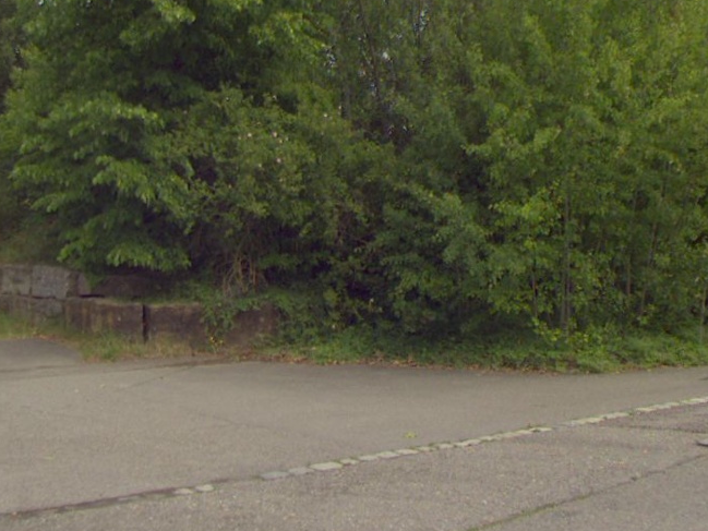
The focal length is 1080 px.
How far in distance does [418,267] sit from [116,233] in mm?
3902

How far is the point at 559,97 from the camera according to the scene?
13.4 meters

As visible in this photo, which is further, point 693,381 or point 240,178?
point 240,178

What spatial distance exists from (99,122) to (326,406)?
534 cm

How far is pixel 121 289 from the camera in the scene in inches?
550

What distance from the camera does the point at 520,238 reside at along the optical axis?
13594mm

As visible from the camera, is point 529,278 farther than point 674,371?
Yes

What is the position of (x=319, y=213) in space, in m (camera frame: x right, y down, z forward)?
(-0.49, -0.66, 14.39)

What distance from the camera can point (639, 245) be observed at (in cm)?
1411

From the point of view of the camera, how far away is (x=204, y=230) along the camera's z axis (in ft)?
51.5

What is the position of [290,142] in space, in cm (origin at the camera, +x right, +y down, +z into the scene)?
(-82, -150, 1373)

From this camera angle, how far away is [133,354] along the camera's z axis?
42.3 ft

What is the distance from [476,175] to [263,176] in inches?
112

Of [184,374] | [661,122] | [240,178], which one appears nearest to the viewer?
[184,374]

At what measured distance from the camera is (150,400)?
32.8 feet

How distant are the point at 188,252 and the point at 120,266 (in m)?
1.10

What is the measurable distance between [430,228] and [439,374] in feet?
8.47

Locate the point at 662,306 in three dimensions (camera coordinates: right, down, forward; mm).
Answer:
(3667, 473, 14001)

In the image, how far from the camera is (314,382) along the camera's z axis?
37.8ft

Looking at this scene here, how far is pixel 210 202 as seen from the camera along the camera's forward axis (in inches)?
568

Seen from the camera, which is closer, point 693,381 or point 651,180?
point 693,381

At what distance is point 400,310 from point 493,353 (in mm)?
1195

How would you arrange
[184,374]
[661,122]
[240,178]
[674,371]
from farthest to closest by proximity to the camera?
[661,122] > [240,178] > [674,371] > [184,374]
